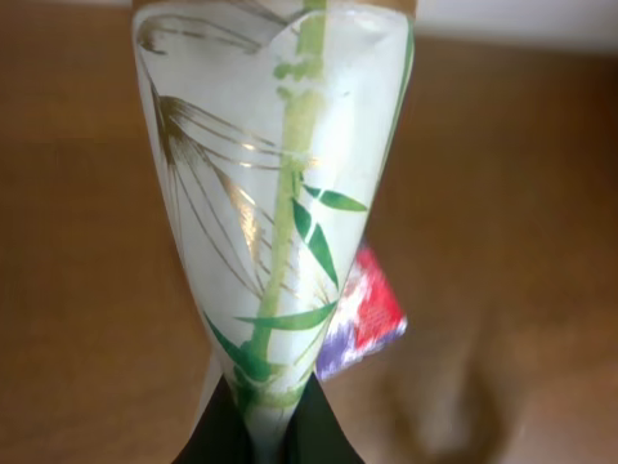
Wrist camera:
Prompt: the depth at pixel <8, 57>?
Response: 0.350 m

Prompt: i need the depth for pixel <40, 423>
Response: 0.296 m

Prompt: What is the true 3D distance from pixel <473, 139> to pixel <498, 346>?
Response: 0.272 m

